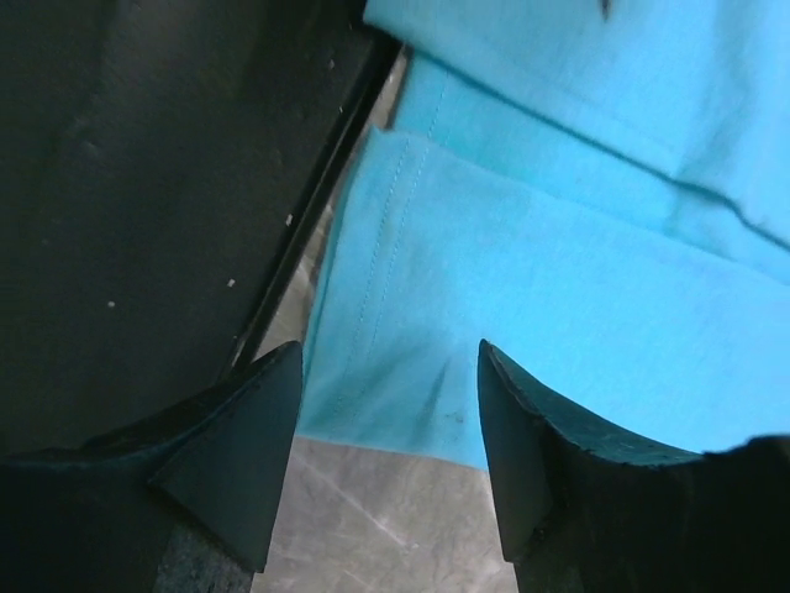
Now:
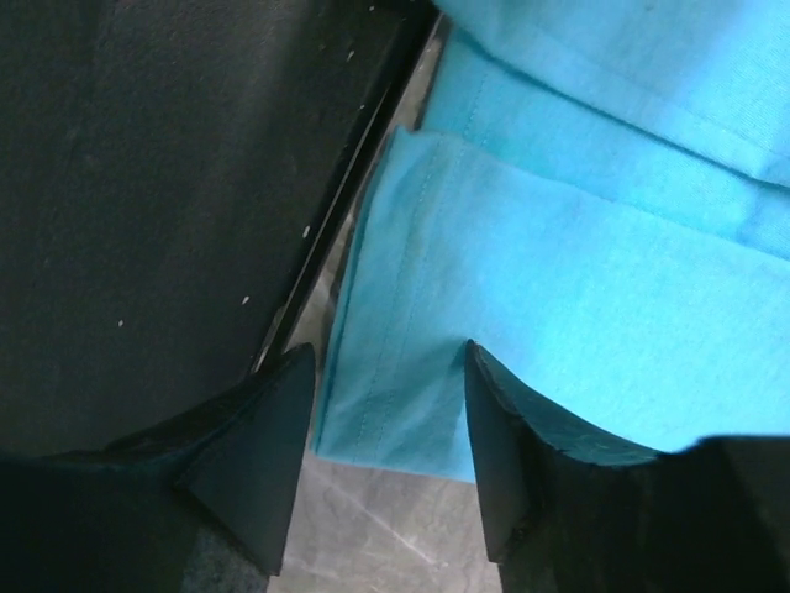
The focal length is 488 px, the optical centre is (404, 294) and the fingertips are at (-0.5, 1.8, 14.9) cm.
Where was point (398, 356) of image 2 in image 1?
[372, 335]
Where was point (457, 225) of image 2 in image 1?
[424, 214]
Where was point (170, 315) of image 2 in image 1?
[160, 296]
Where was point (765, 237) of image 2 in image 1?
[686, 231]
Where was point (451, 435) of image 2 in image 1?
[421, 412]
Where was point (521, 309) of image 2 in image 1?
[481, 293]
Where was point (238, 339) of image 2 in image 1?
[223, 320]
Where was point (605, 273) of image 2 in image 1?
[553, 261]
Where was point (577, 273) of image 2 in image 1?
[529, 261]
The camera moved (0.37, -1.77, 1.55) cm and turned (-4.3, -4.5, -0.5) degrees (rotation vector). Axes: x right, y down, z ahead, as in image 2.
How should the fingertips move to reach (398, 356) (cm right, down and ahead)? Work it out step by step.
In image 1: (372, 335)
Lens distortion: small
Without the rotation = (372, 335) rotated by (4.3, 4.5, 0.5) degrees = (410, 298)
Disparity in y = 298 − 356 = -58 px
Pixels from centre = 298 − 294 = 4 px
Depth = (focal length × move down − pixels from centre × move ahead) / disparity = (488 × (-1.77) − 4 × 1.55) / (-58) = (-863.76 − 6.2) / (-58) = -869.96 / (-58) = 15.0 cm
Right of the camera = (x − centre x) × depth / focal length = (398 − 404) × 15.0 / 488 = -0.2 cm
Down from the camera = (y − centre y) × depth / focal length = (356 − 294) × 15.0 / 488 = 1.9 cm
Offset = (right, down, depth) − fingertips = (-0.2, 1.9, 15.0) − (-0.5, 1.8, 14.9) = (0.3, 0.1, 0.1) cm
Between the fingers? yes
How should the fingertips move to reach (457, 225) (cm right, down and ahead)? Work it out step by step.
In image 1: (424, 214)
Lens distortion: small
Without the rotation = (424, 214) rotated by (4.3, 4.5, 0.5) degrees = (464, 176)
Disparity in y = 176 − 225 = -49 px
Pixels from centre = 176 − 294 = -118 px
Depth = (focal length × move down − pixels from centre × move ahead) / disparity = (488 × (-1.77) − (-118) × 1.55) / (-49) = (-863.76 − (-182.9)) / (-49) = -680.86 / (-49) = 13.9 cm
Right of the camera = (x − centre x) × depth / focal length = (457 − 404) × 13.9 / 488 = 1.5 cm
Down from the camera = (y − centre y) × depth / focal length = (225 − 294) × 13.9 / 488 = -2.0 cm
Offset = (right, down, depth) − fingertips = (1.5, -2.0, 13.9) − (-0.5, 1.8, 14.9) = (2.0, -3.8, -1.0) cm
Between the fingers? no
